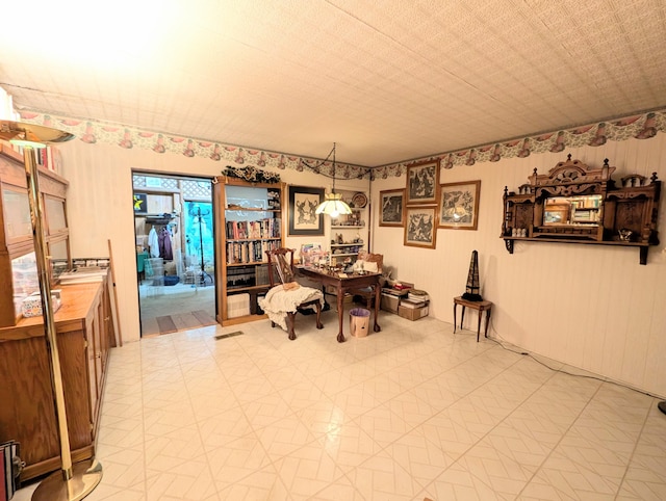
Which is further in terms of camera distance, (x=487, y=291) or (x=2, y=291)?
(x=487, y=291)

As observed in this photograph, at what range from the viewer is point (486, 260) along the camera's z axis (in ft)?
12.7

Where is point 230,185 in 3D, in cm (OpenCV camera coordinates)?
(-146, -92, 409)

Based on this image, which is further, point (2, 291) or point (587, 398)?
point (587, 398)

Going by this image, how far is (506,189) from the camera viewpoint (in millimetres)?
3564

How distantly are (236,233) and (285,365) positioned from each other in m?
2.04

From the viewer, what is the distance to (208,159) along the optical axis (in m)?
3.93

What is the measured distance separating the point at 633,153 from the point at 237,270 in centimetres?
471

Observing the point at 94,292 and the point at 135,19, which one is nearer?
the point at 135,19

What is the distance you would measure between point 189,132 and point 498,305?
4511 mm

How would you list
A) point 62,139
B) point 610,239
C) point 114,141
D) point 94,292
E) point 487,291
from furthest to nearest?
point 487,291
point 114,141
point 610,239
point 94,292
point 62,139

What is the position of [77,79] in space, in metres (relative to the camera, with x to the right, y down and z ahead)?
(-1.95, -1.31, 2.20)

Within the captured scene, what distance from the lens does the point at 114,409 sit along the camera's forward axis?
7.57 ft

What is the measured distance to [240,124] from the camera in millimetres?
3186

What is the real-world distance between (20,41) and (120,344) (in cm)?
303

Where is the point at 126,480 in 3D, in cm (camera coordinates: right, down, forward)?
(-121, 135, 168)

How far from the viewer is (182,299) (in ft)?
18.3

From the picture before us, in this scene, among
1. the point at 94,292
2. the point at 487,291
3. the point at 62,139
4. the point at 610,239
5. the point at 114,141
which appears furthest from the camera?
the point at 487,291

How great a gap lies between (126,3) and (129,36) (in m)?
0.31

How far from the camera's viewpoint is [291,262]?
4.34 m

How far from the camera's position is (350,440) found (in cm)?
201

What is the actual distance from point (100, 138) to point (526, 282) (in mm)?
5219

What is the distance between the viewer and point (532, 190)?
329cm
